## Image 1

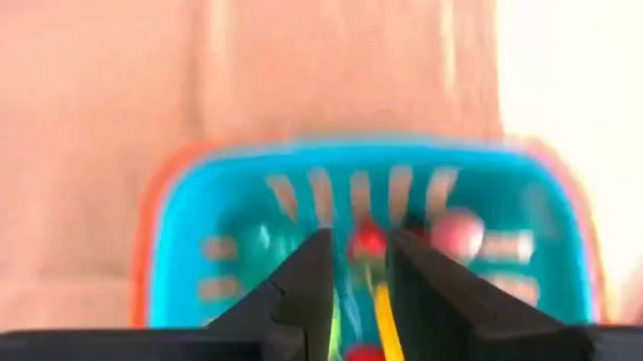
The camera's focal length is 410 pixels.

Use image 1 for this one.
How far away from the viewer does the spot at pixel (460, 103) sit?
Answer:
approximately 0.296 metres
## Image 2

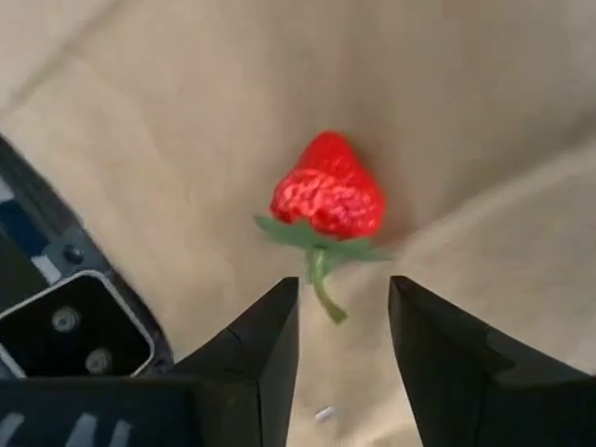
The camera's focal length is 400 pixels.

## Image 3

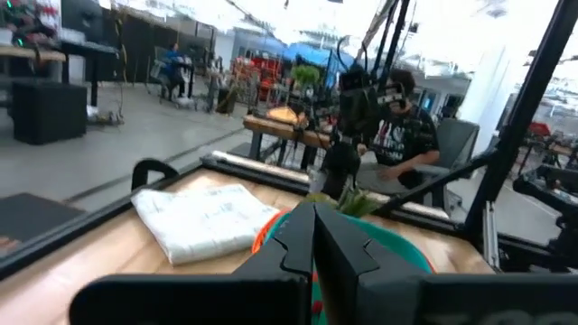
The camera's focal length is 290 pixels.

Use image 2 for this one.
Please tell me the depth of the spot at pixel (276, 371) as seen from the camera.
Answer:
approximately 0.071 metres
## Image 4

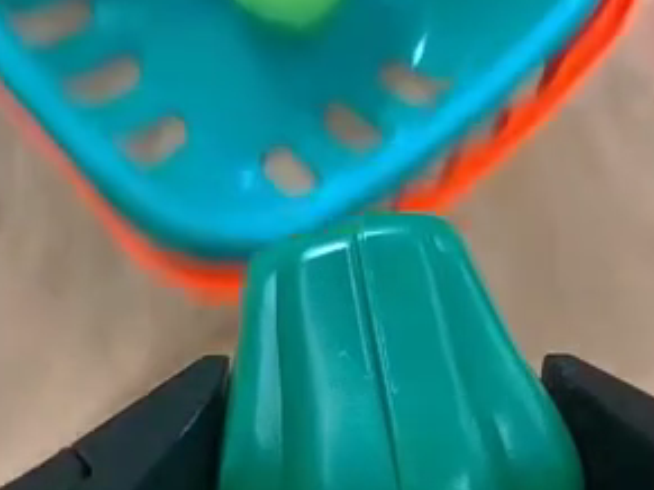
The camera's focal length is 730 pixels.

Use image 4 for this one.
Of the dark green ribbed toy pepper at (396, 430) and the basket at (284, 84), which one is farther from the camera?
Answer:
the basket
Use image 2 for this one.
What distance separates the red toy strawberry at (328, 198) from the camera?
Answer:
approximately 0.111 metres
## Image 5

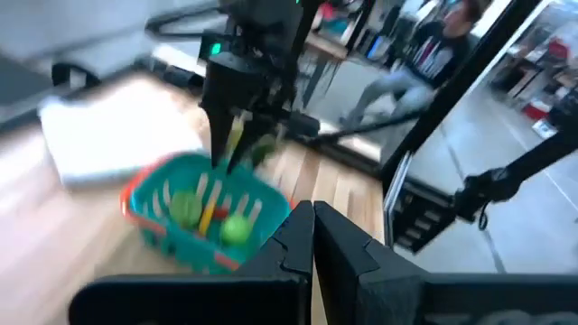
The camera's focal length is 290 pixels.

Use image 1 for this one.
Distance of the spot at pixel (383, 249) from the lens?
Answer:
approximately 0.277 metres
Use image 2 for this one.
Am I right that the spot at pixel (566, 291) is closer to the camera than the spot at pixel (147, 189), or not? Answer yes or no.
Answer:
yes
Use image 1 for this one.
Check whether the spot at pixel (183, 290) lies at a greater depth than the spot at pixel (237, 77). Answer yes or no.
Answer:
no
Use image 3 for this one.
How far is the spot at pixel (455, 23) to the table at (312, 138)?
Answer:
approximately 3.670 metres
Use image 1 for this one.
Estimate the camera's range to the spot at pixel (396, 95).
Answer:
approximately 0.302 metres
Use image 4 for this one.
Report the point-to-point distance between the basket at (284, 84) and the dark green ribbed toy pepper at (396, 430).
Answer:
approximately 0.196 metres
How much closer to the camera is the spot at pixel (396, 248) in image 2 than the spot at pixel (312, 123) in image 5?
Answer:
0.189 metres
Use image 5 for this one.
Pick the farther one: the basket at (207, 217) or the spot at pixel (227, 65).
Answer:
the basket at (207, 217)
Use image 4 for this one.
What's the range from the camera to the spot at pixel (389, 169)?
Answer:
approximately 0.178 metres
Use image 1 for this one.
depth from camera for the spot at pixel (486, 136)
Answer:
approximately 0.291 metres
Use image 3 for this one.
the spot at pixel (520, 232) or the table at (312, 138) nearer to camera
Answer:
the table at (312, 138)
